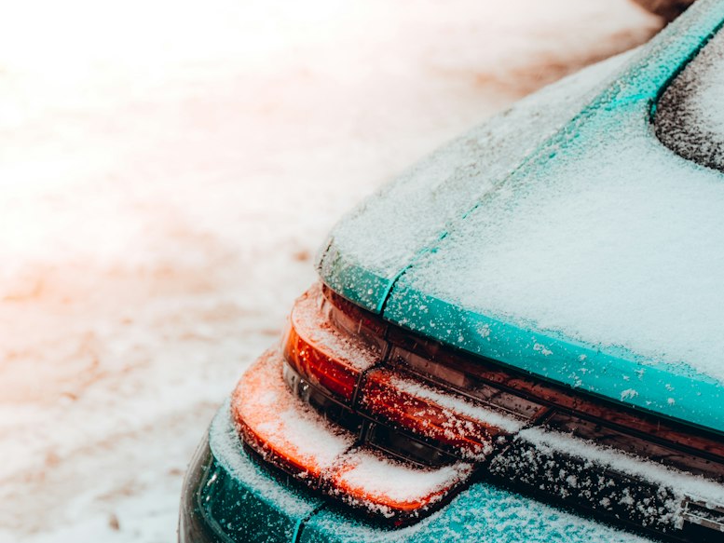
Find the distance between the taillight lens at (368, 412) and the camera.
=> 2.53 metres
